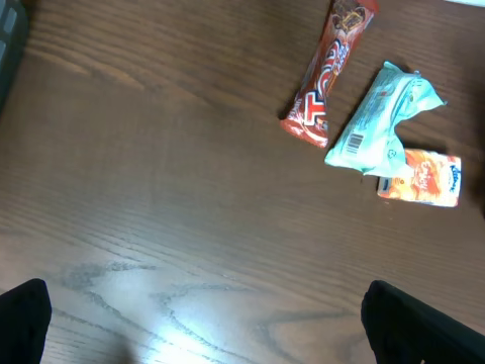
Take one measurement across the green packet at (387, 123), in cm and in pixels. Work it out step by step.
True size ≈ 10.5 cm
Edges: (365, 174), (410, 73)
Size in pixels = √((410 − 365)² + (174 − 73)²) = 111 px
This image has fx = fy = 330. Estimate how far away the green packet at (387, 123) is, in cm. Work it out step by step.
Distance from the camera = focal length × true size / size in pixels = 330 × 10.5 / 111 = 31.2 cm
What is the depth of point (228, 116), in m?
0.359
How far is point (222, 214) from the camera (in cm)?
36.0
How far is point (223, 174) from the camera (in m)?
0.359
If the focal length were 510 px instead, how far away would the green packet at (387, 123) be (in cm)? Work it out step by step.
Distance from the camera = focal length × true size / size in pixels = 510 × 10.5 / 111 = 48.2 cm
